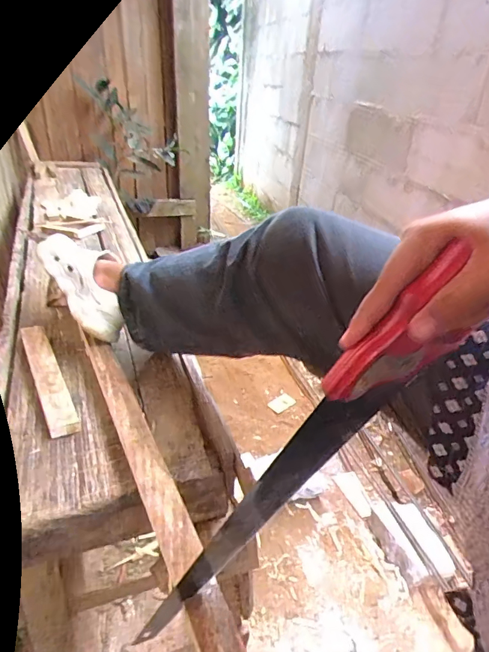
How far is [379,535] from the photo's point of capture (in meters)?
1.211

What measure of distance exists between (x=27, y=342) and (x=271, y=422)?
92.8 cm

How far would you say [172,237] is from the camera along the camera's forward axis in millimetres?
2832

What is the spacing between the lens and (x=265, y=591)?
106.9 centimetres

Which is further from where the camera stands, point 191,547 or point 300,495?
point 300,495

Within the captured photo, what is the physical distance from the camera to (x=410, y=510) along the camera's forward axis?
1.257 m

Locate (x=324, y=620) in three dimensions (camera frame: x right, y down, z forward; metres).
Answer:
(0.191, 0.701, 1.028)

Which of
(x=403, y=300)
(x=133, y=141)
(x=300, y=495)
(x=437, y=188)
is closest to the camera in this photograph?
(x=403, y=300)

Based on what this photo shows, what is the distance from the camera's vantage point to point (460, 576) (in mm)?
1106

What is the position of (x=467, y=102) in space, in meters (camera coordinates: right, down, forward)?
(0.666, -0.670, 1.294)

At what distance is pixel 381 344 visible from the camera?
293mm

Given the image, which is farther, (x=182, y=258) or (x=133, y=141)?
(x=133, y=141)

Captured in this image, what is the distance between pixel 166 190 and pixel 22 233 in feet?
3.818

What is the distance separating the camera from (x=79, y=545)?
0.575 meters

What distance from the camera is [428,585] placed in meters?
1.072

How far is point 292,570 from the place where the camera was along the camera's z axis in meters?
1.124

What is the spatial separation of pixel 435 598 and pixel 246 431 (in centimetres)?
69.2

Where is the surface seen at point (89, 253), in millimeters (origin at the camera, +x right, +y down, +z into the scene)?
(-289, -135, 806)

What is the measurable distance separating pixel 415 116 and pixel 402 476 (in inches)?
50.40

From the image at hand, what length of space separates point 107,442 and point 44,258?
0.427 m

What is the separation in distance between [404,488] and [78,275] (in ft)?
3.761

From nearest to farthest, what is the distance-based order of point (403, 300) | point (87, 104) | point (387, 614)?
point (403, 300), point (387, 614), point (87, 104)
